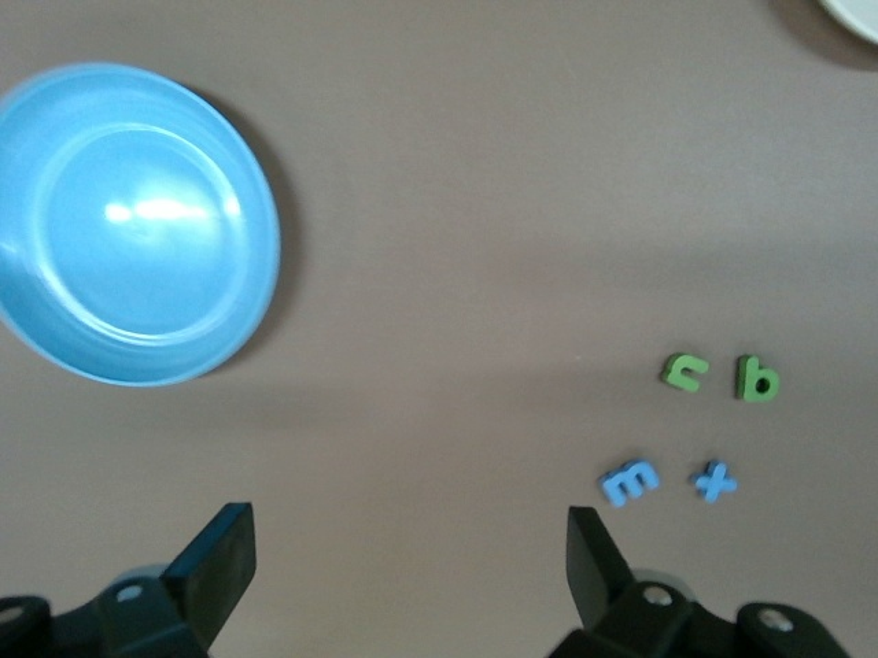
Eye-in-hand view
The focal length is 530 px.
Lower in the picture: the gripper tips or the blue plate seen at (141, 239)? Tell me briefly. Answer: The gripper tips are lower in the picture.
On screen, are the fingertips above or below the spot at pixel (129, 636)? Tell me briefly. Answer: The fingertips appear above the spot at pixel (129, 636) in the image.
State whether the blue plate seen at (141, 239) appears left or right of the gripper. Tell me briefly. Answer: Left, judging by the image.
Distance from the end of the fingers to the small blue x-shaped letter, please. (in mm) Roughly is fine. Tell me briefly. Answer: About 302 mm from the small blue x-shaped letter.
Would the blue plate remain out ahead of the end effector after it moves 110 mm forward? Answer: yes
